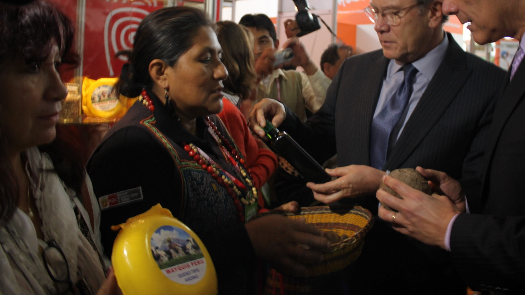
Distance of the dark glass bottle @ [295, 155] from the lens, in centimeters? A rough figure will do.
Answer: 154 cm, roughly.
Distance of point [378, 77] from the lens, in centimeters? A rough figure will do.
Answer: 187 cm, roughly.
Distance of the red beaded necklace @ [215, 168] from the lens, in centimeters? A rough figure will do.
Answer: 156 cm, roughly.
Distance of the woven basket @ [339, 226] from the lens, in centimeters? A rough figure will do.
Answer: 152 cm, roughly.
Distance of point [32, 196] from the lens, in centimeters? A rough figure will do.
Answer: 119 cm, roughly.
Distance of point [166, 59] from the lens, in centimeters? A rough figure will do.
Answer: 167 cm, roughly.
